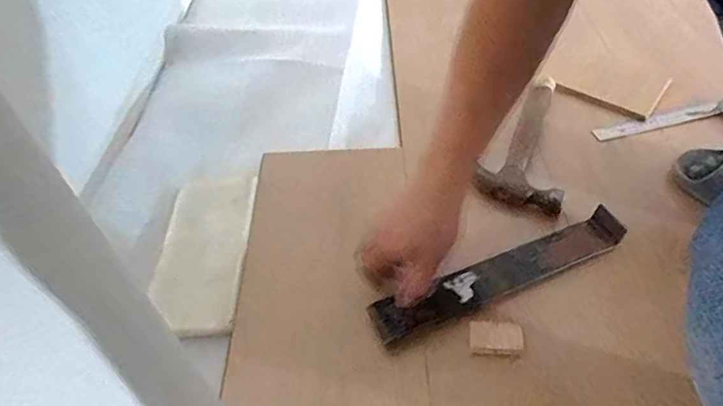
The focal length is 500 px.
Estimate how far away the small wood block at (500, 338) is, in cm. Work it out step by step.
Endpoints: (468, 337), (524, 340)
True size ≈ 5.8 cm
Size in pixels = sqrt((524 - 468)^2 + (340 - 337)^2) = 56 px
Depth = focal length * true size / size in pixels = 500 * 5.8 / 56 = 51.8 cm
